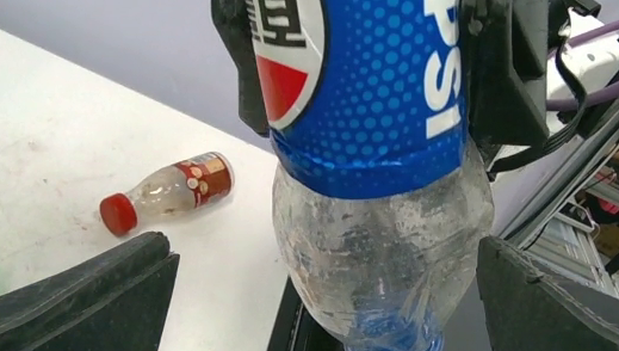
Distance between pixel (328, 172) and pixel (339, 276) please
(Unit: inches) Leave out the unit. 1.2
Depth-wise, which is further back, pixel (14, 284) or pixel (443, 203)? pixel (14, 284)
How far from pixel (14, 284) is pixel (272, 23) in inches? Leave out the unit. 18.2
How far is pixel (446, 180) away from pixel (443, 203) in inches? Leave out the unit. 0.2
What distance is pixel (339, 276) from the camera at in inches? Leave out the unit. 4.9
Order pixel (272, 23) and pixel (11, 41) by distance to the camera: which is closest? pixel (272, 23)
